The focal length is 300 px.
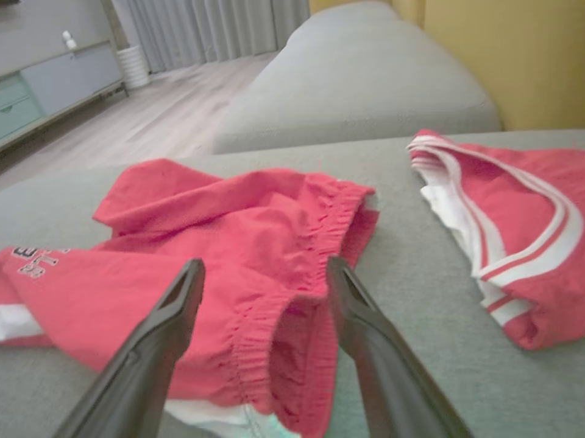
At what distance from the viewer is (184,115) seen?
2.001 metres

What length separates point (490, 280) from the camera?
17.2cm

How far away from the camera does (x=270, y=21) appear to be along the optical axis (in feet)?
10.920

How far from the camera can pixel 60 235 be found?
0.308 m

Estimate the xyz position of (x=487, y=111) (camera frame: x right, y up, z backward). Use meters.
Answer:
(0.336, 0.185, -0.563)

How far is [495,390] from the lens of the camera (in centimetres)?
15.0

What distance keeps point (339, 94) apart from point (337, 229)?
507 millimetres

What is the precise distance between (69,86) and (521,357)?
291.8cm

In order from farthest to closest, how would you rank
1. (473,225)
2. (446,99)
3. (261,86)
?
(261,86) → (446,99) → (473,225)

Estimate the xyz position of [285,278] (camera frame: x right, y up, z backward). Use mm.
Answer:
(-4, -38, -189)

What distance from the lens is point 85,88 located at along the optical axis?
91.11 inches

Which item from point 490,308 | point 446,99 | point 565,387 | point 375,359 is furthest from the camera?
point 446,99

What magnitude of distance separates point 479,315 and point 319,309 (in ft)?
0.305

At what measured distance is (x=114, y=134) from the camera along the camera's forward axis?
6.303 ft

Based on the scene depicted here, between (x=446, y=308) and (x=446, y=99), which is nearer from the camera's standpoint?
(x=446, y=308)

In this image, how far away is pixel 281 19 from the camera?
3317 mm

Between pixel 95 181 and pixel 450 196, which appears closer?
pixel 450 196

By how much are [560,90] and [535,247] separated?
42.4 cm

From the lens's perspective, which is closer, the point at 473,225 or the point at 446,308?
the point at 446,308

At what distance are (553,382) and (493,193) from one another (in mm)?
135

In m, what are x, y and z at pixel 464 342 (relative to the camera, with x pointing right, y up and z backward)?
(0.094, -0.068, -0.169)

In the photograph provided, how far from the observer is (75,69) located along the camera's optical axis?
7.279ft

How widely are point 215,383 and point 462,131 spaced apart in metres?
0.585
